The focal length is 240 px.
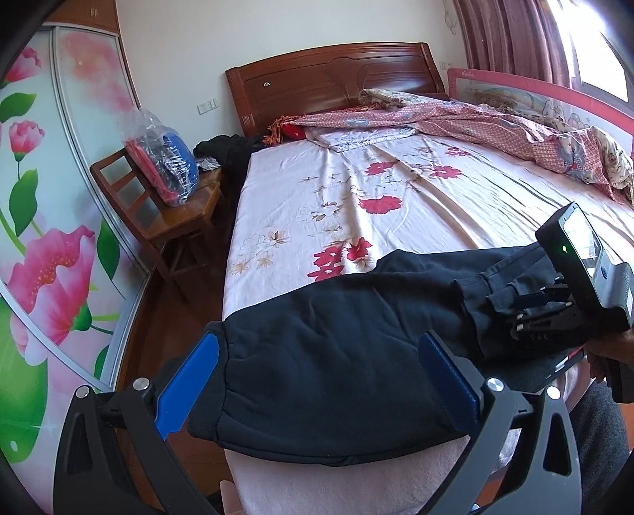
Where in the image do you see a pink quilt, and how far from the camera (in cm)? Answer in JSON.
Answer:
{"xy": [494, 122], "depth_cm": 69.2}

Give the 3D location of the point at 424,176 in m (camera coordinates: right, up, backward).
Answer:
(0.305, 0.255, -0.610)

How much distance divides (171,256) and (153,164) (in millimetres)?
604

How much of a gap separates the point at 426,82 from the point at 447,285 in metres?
2.256

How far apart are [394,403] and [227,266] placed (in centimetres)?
40.2

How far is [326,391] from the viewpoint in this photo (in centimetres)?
22.6

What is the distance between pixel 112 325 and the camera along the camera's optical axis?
84.8cm

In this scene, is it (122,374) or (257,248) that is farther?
(122,374)

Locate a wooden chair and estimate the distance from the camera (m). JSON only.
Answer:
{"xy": [164, 209], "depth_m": 1.086}

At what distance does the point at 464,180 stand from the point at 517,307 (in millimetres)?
462

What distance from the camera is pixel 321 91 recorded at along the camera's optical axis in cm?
152.8

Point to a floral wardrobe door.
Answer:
(46, 237)

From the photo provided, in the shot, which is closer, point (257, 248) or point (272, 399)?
point (272, 399)

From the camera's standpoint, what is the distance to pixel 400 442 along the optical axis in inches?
6.38

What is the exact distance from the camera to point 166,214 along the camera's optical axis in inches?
40.29

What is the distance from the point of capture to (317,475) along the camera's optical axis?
7.16 inches

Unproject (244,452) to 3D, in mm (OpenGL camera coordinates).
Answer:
(-67, -172, -169)

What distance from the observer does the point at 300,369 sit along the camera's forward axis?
24.2cm

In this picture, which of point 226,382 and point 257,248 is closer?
point 226,382

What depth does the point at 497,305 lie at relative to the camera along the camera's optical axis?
0.248m
